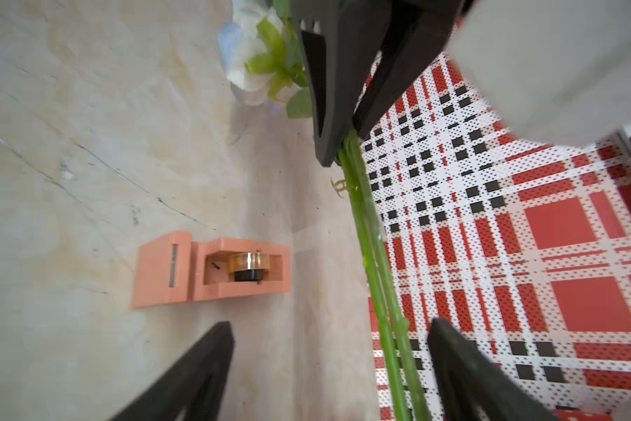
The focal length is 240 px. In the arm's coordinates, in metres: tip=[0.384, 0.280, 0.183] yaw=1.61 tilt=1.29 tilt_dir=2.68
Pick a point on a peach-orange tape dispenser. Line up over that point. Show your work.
Peach-orange tape dispenser: at (207, 269)
Where the gripper would land: (129, 346)
Offset right in the image ≈ 0.025 m
Offset up in the image ≈ 0.056 m
Image right, in the arm's axes = (cos(yaw), sin(yaw)) = (cos(1.61), sin(1.61)) = (-0.039, 0.999)
Image up, in the arm's axes = (-sin(yaw), cos(yaw)) = (-0.999, -0.039)
Move = offset right × image right + offset up × image up = 0.025 × (-0.039, 0.999) + 0.056 × (-0.999, -0.039) = (-0.057, 0.023) m
Target = tip + move = (0.384, 0.280) + (-0.057, 0.023) = (0.327, 0.303) m
Distance to move = √((-0.057)² + 0.023²) = 0.061 m
Lined up already (within 0.02 m)? 0.061 ≥ 0.02, so no
